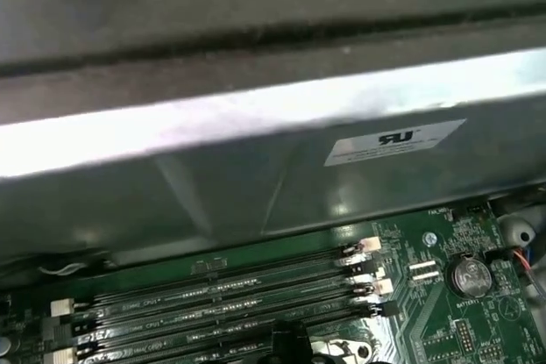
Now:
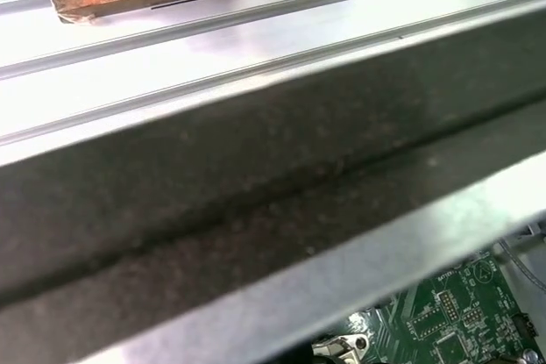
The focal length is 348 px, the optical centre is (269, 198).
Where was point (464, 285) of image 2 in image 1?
[485, 317]
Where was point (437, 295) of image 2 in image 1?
[454, 321]
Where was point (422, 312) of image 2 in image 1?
[434, 336]
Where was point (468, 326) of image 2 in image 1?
[484, 362]
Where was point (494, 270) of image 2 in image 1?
[523, 309]
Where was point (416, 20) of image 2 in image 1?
hidden
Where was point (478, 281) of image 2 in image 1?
[502, 317]
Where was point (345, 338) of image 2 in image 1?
[347, 342]
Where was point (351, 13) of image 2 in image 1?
hidden
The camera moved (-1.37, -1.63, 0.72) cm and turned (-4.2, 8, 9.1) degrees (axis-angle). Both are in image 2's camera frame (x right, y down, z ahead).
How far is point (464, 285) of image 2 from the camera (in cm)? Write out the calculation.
In image 1: (485, 317)
Lens distortion: small
Without the rotation = (485, 317) rotated by (4.2, -8, -9.1) degrees = (432, 253)
Parallax in x = 432 - 464 = -32 px
Pixels from centre = 432 - 269 = 163 px
Depth = (focal length × move right - pixels from centre × move ahead) / parallax = (348 × (-1.37) - 163 × 0.72) / (-32) = (-476.76 - 117.36) / (-32) = -594.12 / (-32) = 18.6 cm
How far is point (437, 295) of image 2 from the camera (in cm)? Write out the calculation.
In image 1: (454, 321)
Lens distortion: small
Without the rotation = (454, 321) rotated by (4.2, -8, -9.1) degrees = (406, 262)
Parallax in y = 262 - 295 = -33 px
Pixels from centre = 262 - 198 = 64 px
Depth = (focal length × move down - pixels from centre × move ahead) / parallax = (348 × (-1.63) - 64 × 0.72) / (-33) = (-567.24 - 46.08) / (-33) = -613.32 / (-33) = 18.6 cm
